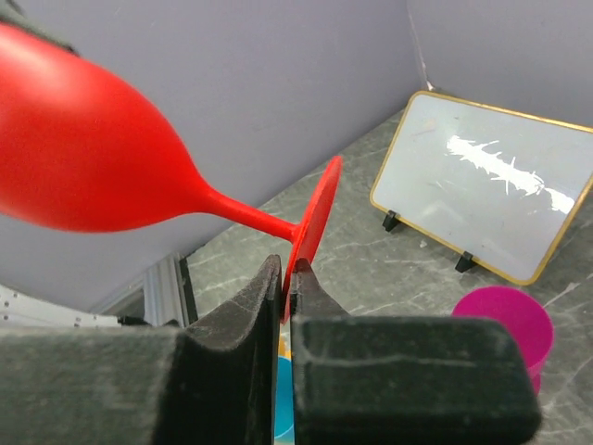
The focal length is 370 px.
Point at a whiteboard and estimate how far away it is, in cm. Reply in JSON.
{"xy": [488, 180], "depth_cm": 51.8}
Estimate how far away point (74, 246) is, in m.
0.777
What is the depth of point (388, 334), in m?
0.034
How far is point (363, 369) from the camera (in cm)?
3.2
